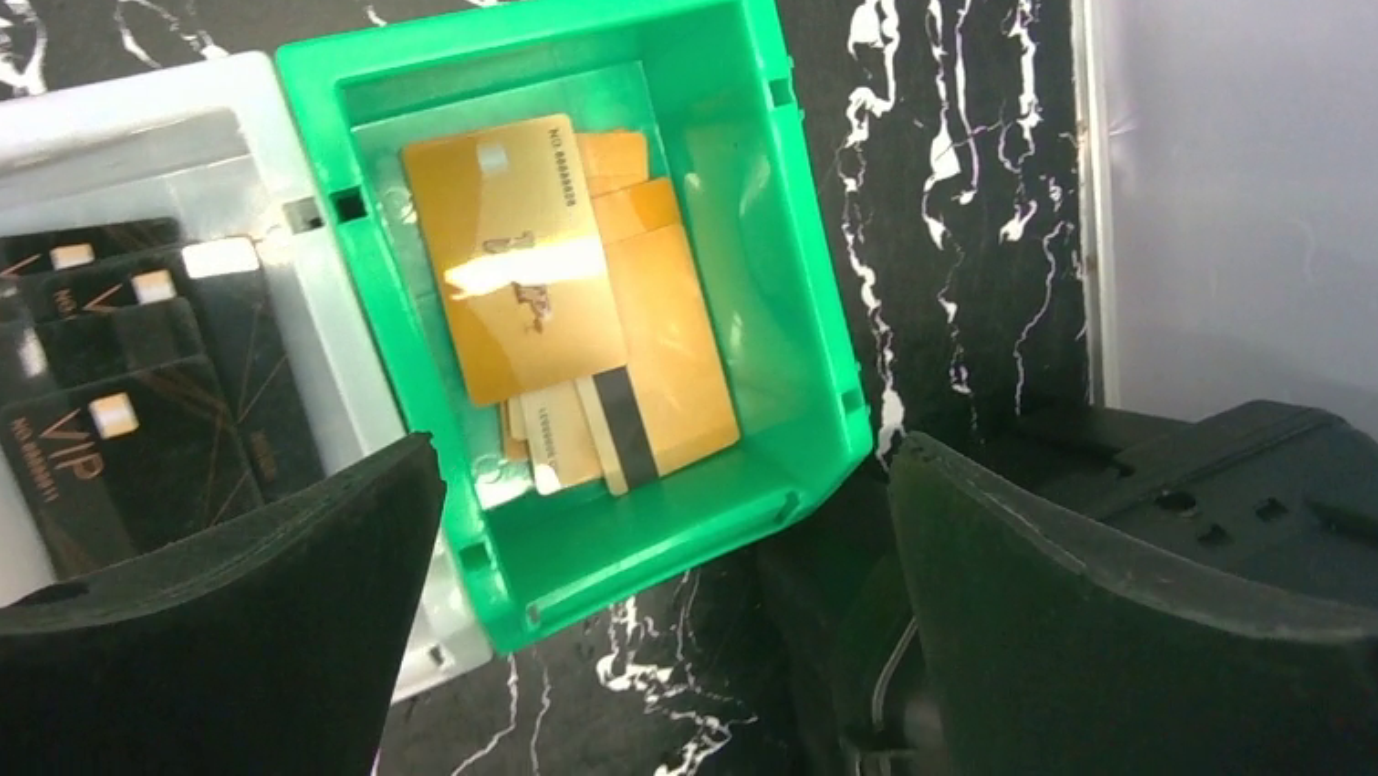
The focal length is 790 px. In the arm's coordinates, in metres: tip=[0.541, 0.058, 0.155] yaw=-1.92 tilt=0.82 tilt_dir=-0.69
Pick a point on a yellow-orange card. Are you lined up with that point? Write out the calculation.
Yellow-orange card: pixel (497, 181)
Where the gripper would land if lowered vertically: (524, 360)
Error right in the image: about -0.006 m
Error up in the image: about 0.058 m
Image right, in the arm's axes = (cos(yaw), sin(yaw)) = (cos(-1.92), sin(-1.92)) = (-0.342, -0.940)
Image up, in the arm's axes = (-sin(yaw), cos(yaw)) = (0.940, -0.342)
Move = error right * image right + error up * image up = -0.006 * (-0.342, -0.940) + 0.058 * (0.940, -0.342) = (0.057, -0.014) m
Target = tip + move = (0.541, 0.058) + (0.057, -0.014) = (0.598, 0.044) m
Length of the move = sqrt(0.057^2 + (-0.014)^2) = 0.059 m
Lined up (within 0.02 m)? 0.059 >= 0.02, so no
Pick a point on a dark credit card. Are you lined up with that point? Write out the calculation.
Dark credit card: pixel (207, 272)
Where the gripper would land if lowered vertically: (524, 360)
Error right in the image: about -0.091 m
Error up in the image: about 0.031 m
Image right, in the arm's axes = (cos(yaw), sin(yaw)) = (cos(-1.92), sin(-1.92)) = (-0.342, -0.940)
Image up, in the arm's axes = (-sin(yaw), cos(yaw)) = (0.940, -0.342)
Move = error right * image right + error up * image up = -0.091 * (-0.342, -0.940) + 0.031 * (0.940, -0.342) = (0.060, 0.075) m
Target = tip + move = (0.541, 0.058) + (0.060, 0.075) = (0.601, 0.133) m
Length of the move = sqrt(0.060^2 + 0.075^2) = 0.096 m
Lined up (within 0.02 m)? 0.096 >= 0.02, so no
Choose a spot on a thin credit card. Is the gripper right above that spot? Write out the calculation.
Thin credit card: pixel (126, 455)
Where the gripper would land if lowered vertically: (524, 360)
Error right in the image: about -0.115 m
Error up in the image: about -0.022 m
Image right, in the arm's axes = (cos(yaw), sin(yaw)) = (cos(-1.92), sin(-1.92)) = (-0.342, -0.940)
Image up, in the arm's axes = (-sin(yaw), cos(yaw)) = (0.940, -0.342)
Move = error right * image right + error up * image up = -0.115 * (-0.342, -0.940) + (-0.022) * (0.940, -0.342) = (0.019, 0.116) m
Target = tip + move = (0.541, 0.058) + (0.019, 0.116) = (0.560, 0.174) m
Length of the move = sqrt(0.019^2 + 0.116^2) = 0.118 m
Lined up (within 0.02 m)? 0.118 >= 0.02, so no
